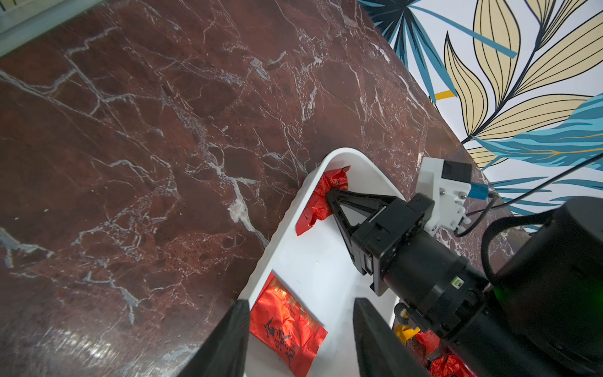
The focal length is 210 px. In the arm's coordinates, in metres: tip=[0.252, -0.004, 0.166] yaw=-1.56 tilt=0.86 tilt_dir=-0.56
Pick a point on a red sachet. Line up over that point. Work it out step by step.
Red sachet: at (281, 324)
Spot straight below the gripper: (223, 268)
Offset right in the picture ≈ 0.060 m
Offset up in the picture ≈ -0.056 m
Picture right, in the arm's axes = (cos(yaw), sin(yaw)) = (cos(-1.56), sin(-1.56)) = (0.011, -1.000)
Picture up, in the arm's axes = (-sin(yaw), cos(yaw)) = (1.000, 0.011)
Move = offset right × picture right + offset up × picture up = 0.060 × (0.011, -1.000) + (-0.056) × (1.000, 0.011) = (-0.055, -0.061) m
New position = tip + move = (0.252, -0.004) + (-0.055, -0.061) = (0.197, -0.065) m
Distance to move = √((-0.055)² + (-0.061)²) = 0.082 m
Lined up before moving (within 0.02 m)? 0.082 ≥ 0.02, so no
